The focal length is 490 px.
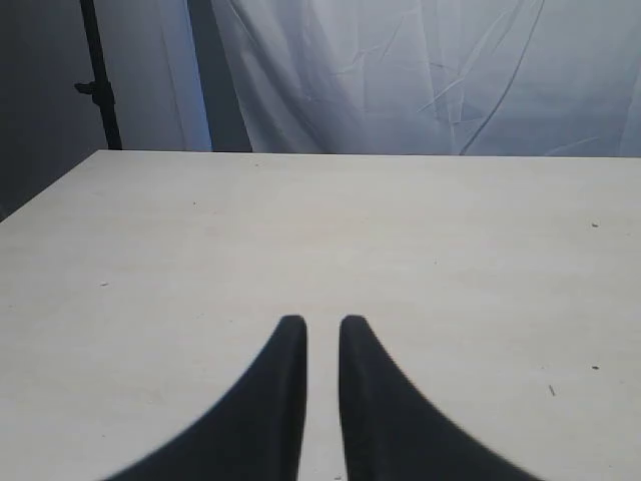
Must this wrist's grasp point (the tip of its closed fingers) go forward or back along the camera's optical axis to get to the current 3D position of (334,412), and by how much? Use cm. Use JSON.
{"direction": "forward", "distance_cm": 19.4}

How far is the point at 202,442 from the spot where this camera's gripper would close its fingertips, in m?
0.06

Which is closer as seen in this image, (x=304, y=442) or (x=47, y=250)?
(x=304, y=442)

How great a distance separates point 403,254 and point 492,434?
195 mm

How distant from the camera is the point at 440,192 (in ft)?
1.88

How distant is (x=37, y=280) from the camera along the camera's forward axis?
1.471 feet

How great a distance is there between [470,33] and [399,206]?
0.32 metres

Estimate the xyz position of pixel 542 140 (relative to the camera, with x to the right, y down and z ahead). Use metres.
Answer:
(0.344, -0.118, 0.766)

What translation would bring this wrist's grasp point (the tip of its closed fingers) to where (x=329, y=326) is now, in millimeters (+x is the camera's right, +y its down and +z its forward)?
(6, 52, 263)

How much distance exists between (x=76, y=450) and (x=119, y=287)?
6.37 inches

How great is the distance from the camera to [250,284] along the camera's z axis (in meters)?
0.43

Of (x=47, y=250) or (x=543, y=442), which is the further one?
(x=47, y=250)

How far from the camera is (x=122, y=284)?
440 millimetres

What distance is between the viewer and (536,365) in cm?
34.3

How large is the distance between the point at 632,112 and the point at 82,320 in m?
0.76

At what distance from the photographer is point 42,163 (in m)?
0.91

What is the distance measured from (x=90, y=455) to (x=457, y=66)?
661mm

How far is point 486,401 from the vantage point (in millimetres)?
317

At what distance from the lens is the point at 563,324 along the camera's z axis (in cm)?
37.7

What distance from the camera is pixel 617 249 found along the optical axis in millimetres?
462

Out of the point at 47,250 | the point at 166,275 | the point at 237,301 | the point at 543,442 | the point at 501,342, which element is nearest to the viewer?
the point at 543,442

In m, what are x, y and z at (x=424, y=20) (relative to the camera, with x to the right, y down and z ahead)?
(0.150, -0.281, 0.708)

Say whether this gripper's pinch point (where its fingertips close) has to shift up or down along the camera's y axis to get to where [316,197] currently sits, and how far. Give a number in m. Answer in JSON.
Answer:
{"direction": "up", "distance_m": 0.055}

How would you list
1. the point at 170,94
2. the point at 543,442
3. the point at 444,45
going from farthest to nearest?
the point at 170,94
the point at 444,45
the point at 543,442

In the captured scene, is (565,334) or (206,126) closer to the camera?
(565,334)

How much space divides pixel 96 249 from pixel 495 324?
375 mm

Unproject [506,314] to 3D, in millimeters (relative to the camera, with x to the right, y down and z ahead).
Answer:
(146, 75, 388)
